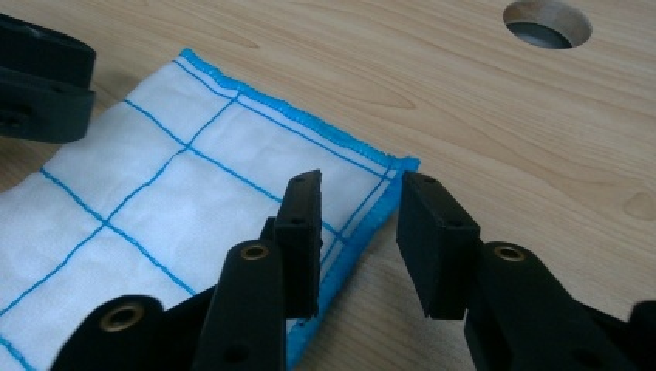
what is distance of point <460, 257> to the camera
[cm]
Answer: Around 7.2 cm
How far from point <429, 308> is point <639, 207> (cm)?
Answer: Around 12.7 cm
I'd like to know the distance between point <560, 325> and point <458, 65>. [cm]
Answer: Around 16.5 cm
Along the viewing direction, how far away is point <472, 138> (cm)?
Answer: Around 16.0 cm
What's the z-distance of point <44, 93> from the camera (cm)?
Answer: Around 11.8 cm
What's the camera depth reading for point <639, 207> (cm)?
Answer: Around 14.0 cm
Estimate depth: point <560, 325>. [cm]
Answer: Around 5.0 cm
